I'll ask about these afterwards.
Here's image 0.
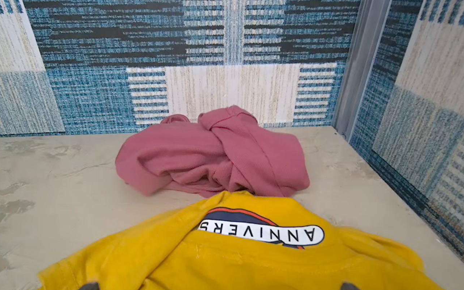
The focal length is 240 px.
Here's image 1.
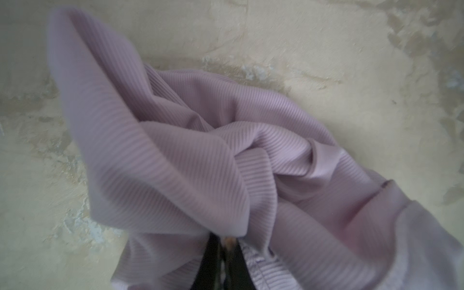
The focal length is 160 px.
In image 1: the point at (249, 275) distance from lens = 2.4 inches
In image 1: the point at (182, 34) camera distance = 5.2 inches
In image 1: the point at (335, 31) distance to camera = 5.2 inches
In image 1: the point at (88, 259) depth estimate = 5.7 inches
